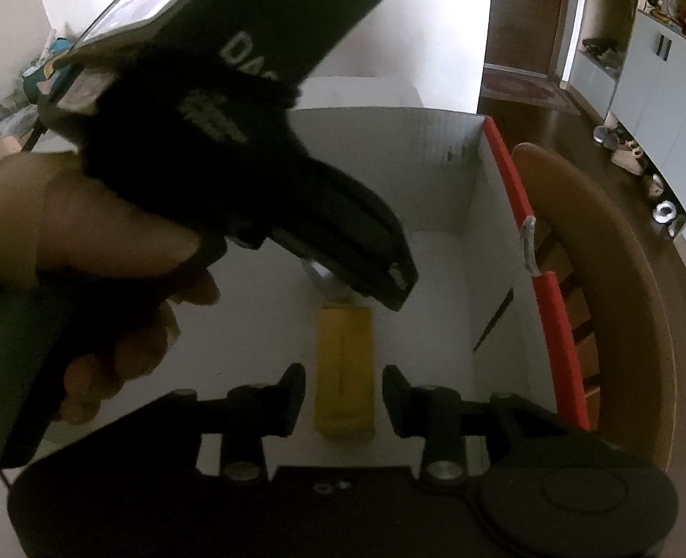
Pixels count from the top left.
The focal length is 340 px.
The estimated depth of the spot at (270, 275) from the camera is 0.26 metres.
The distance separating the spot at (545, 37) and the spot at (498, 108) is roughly 0.88 metres.
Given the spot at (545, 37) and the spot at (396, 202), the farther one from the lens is the spot at (545, 37).
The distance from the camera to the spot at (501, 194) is 0.18 metres.
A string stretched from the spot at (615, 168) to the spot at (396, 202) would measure 1.92 metres.
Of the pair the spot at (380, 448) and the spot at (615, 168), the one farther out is the spot at (615, 168).
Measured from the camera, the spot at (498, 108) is 1.66 metres away.
